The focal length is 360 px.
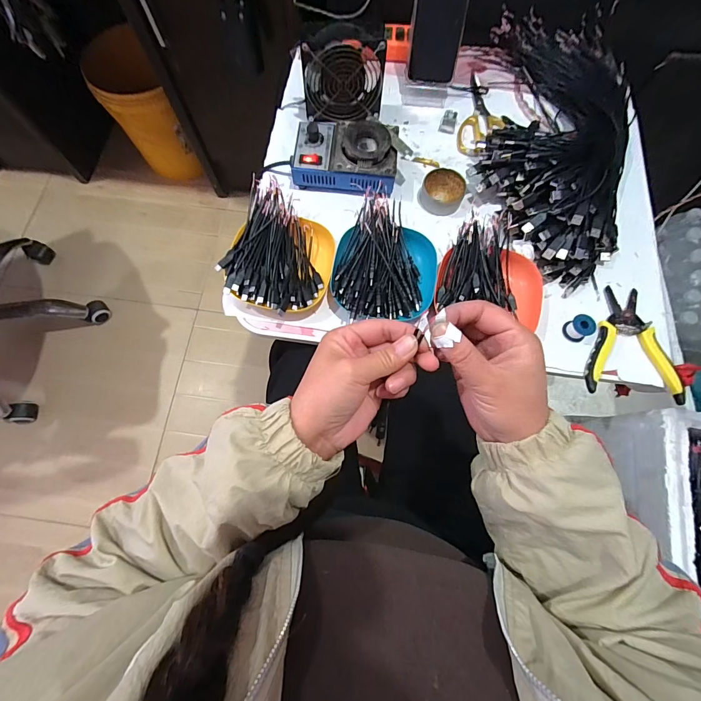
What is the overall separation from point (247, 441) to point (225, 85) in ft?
2.71

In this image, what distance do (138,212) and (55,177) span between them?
31.4 centimetres

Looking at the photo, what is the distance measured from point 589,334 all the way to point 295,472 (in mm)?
423

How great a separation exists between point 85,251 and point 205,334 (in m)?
0.49

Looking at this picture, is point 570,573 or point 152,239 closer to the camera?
point 570,573

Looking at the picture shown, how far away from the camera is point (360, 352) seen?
0.30 metres

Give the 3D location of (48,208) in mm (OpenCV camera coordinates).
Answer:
(-976, -457, 1158)

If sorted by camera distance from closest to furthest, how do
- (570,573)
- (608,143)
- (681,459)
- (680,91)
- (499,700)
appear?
(499,700)
(570,573)
(681,459)
(608,143)
(680,91)

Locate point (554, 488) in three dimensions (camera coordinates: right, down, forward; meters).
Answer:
(0.142, 0.096, 0.250)

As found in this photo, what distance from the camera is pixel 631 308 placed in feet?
1.63

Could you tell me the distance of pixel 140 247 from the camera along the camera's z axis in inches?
43.86

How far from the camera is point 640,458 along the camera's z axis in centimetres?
50.4

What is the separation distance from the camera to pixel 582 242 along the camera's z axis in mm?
478

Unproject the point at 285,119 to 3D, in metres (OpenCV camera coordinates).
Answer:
(-0.107, -0.380, 0.588)

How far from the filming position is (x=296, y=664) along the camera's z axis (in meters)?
0.19

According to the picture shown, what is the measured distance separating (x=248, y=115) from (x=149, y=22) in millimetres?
222

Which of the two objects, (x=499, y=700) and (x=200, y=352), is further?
(x=200, y=352)

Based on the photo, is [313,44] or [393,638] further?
[313,44]

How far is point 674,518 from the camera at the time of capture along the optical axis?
0.44 meters

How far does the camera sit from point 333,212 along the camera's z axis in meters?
0.54

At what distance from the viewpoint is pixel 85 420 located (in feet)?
3.09

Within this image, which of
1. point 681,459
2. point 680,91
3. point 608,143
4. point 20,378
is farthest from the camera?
point 20,378

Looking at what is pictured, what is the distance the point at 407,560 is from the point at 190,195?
4.097 ft
